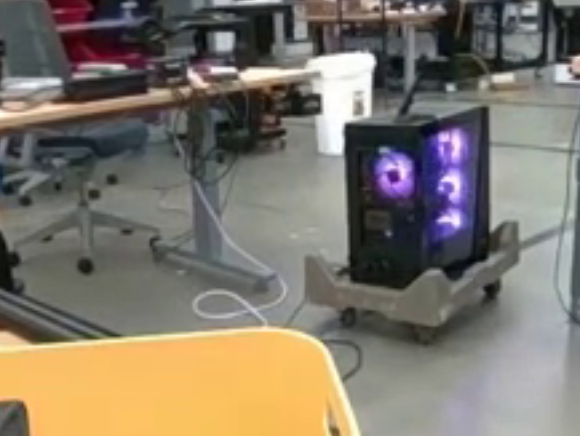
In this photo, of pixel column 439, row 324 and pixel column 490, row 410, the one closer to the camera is pixel column 490, row 410.
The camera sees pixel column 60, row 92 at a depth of 2.50 metres.
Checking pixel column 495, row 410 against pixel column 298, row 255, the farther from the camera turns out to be pixel column 298, row 255.
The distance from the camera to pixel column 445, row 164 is 2.32 metres.
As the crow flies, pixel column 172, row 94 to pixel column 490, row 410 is 1.28 metres.
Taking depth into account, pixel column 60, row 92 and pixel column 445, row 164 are 1.11 metres apart.
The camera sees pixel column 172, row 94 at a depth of 2.55 metres.
